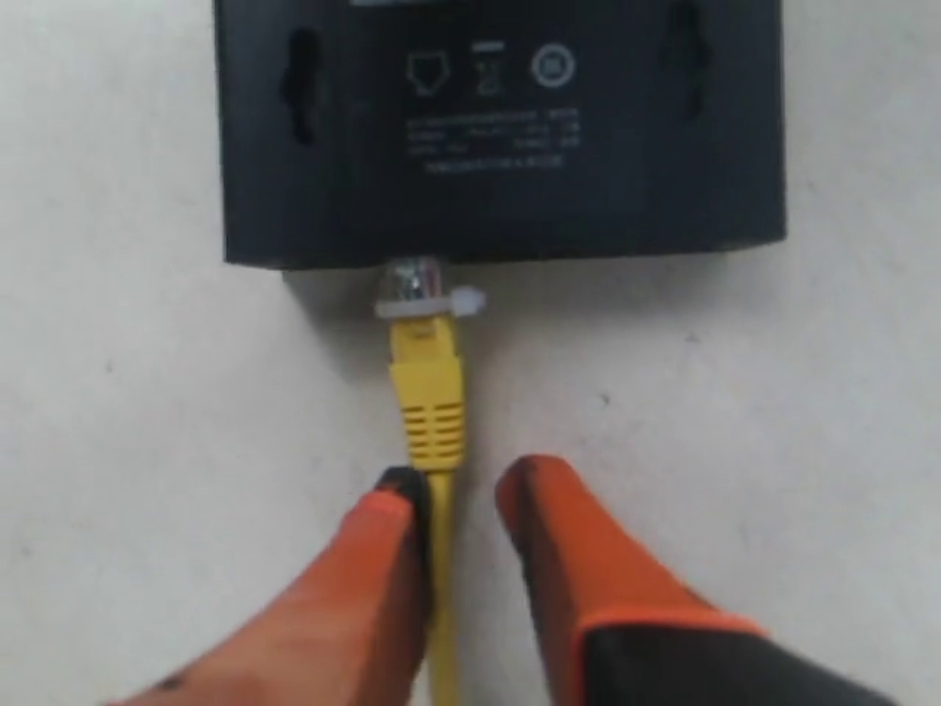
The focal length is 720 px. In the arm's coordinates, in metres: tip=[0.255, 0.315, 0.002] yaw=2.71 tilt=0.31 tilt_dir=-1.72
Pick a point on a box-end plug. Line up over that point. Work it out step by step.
Box-end plug: at (419, 287)
Where the gripper would land: (482, 496)
Gap right in the image ≈ -0.009 m
Gap up in the image ≈ 0.040 m
Image right, in the arm's axes = (cos(yaw), sin(yaw)) = (cos(2.71), sin(2.71)) = (-0.908, 0.418)
Image up, in the arm's axes = (-sin(yaw), cos(yaw)) = (-0.418, -0.908)
Move = gap right × image right + gap up × image up = -0.009 × (-0.908, 0.418) + 0.040 × (-0.418, -0.908) = (-0.009, -0.040) m
Goal = tip + move = (0.255, 0.315) + (-0.009, -0.040) = (0.246, 0.275) m
Distance to move = √((-0.009)² + (-0.040)²) = 0.041 m
Already lined up (within 0.02 m)? 0.041 ≥ 0.02, so no
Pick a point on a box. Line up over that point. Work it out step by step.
Box: at (500, 147)
Where the gripper would land: (482, 496)
Gap right in the image ≈ 0.003 m
Gap up in the image ≈ 0.060 m
Image right, in the arm's axes = (cos(yaw), sin(yaw)) = (cos(2.71), sin(2.71)) = (-0.908, 0.418)
Image up, in the arm's axes = (-sin(yaw), cos(yaw)) = (-0.418, -0.908)
Move = gap right × image right + gap up × image up = 0.003 × (-0.908, 0.418) + 0.060 × (-0.418, -0.908) = (-0.028, -0.053) m
Goal = tip + move = (0.255, 0.315) + (-0.028, -0.053) = (0.227, 0.262) m
Distance to move = √((-0.028)² + (-0.053)²) = 0.060 m
Already lined up (within 0.02 m)? 0.060 ≥ 0.02, so no
